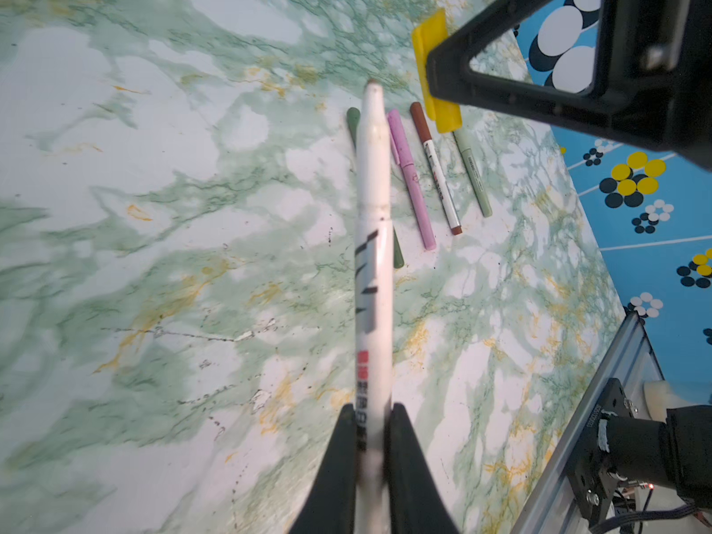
* **spatial distance the white pen @ (373, 194) to point (371, 66):** 288mm
* **point (130, 101) → point (112, 161) length:** 38mm
* **nearer of point (371, 66) and the white pen @ (373, 194):** the white pen @ (373, 194)
* **farthest of point (484, 240) and point (130, 101):** point (484, 240)
